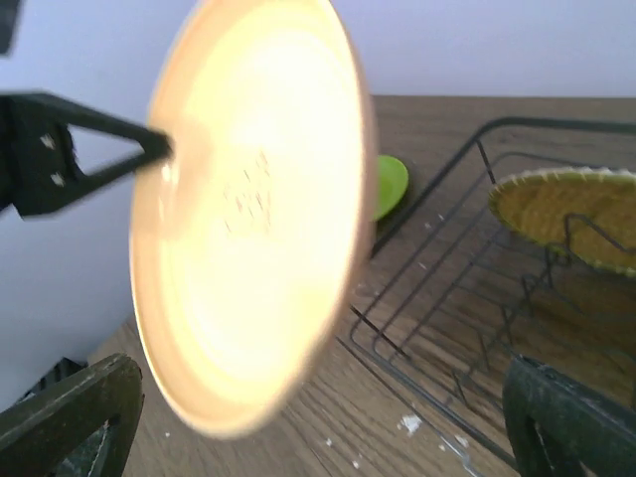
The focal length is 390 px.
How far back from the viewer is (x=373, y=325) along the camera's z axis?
1.321ft

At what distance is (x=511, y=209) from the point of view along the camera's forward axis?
0.291 meters

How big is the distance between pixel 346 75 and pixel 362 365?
31.9 cm

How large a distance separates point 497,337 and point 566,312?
59mm

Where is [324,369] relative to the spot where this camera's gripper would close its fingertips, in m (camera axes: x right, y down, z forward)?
(0.007, 0.101, 0.306)

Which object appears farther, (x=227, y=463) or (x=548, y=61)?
(x=548, y=61)

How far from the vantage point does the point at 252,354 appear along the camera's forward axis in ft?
0.579

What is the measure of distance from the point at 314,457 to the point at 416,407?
0.103 meters

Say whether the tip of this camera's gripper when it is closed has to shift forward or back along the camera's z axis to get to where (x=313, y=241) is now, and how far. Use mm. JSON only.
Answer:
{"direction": "forward", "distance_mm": 57}

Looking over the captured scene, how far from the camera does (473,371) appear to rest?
0.328 meters

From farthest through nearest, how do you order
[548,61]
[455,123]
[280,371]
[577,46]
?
[455,123] > [548,61] > [577,46] > [280,371]

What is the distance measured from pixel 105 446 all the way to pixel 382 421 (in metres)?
0.299

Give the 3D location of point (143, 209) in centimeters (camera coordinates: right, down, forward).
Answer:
(-11.2, -1.9, 25.0)

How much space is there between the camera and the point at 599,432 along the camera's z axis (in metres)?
0.062

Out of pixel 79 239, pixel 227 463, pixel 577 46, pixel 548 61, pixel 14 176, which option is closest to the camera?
pixel 14 176

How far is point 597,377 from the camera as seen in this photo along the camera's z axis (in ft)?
0.925

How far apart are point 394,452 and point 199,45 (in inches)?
12.83

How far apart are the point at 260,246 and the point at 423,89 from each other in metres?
0.587

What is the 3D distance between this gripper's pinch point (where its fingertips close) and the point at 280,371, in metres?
0.068

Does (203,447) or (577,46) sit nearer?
(203,447)

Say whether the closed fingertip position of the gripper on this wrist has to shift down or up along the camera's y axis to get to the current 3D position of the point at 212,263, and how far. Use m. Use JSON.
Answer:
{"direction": "up", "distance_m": 0.020}

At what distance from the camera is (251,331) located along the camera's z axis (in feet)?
0.592

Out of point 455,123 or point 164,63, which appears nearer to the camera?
point 455,123

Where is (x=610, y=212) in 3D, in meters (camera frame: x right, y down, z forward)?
(0.190, -0.017, 0.248)

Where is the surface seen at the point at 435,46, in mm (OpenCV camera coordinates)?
(180, -289, 579)

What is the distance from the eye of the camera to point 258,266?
182mm

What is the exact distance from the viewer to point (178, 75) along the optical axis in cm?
22.5
